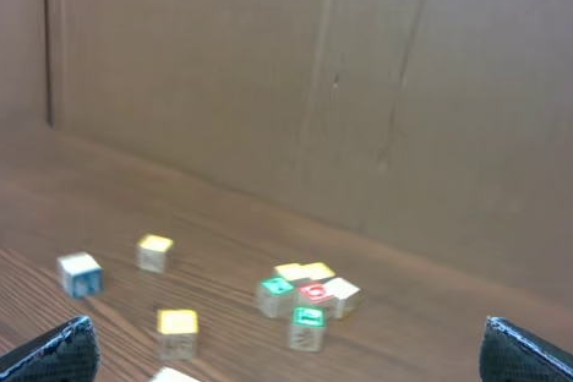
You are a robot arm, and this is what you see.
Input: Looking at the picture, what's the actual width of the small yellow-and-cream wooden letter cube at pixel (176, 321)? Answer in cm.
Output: 3.2 centimeters wide.
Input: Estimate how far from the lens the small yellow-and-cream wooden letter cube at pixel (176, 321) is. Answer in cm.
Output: Roughly 35.6 centimeters.
